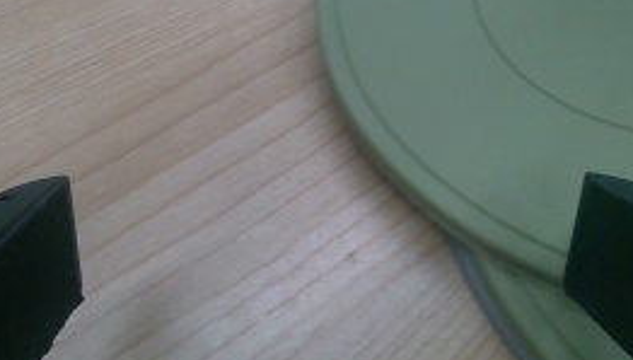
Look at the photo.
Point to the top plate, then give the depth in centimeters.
(573,20), 13.6 cm
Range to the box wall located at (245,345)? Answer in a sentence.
No box wall in view, so I can't say.
